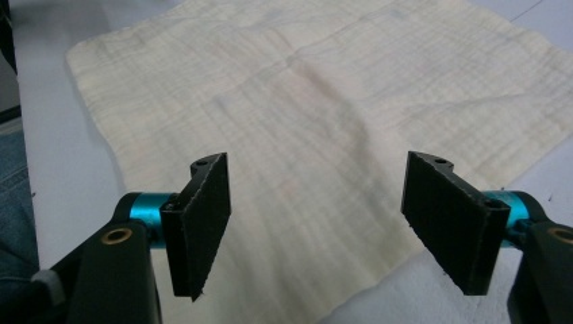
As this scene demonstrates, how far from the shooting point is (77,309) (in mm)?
46

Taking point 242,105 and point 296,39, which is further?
point 296,39

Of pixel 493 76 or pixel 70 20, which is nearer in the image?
pixel 493 76

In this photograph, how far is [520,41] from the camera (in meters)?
0.201

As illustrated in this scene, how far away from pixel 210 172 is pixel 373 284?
8.5 centimetres

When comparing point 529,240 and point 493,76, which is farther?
point 493,76

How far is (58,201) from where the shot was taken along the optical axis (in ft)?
0.553

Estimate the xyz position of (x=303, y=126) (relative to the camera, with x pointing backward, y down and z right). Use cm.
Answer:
(-17.9, -2.2, 1.0)

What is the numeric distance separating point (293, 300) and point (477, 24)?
232 millimetres

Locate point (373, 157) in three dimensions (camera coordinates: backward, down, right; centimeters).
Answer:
(-16.0, -0.2, 4.8)

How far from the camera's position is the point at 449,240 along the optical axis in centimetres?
7.7

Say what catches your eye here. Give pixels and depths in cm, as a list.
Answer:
- cloth [325,115]: 18.2 cm

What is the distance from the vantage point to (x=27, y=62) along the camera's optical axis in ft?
0.855

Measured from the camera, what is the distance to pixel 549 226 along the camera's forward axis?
0.064m

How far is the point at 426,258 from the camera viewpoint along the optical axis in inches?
5.01

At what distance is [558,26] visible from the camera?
205 mm

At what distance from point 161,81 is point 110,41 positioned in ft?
0.305

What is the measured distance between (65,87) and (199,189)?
228 mm
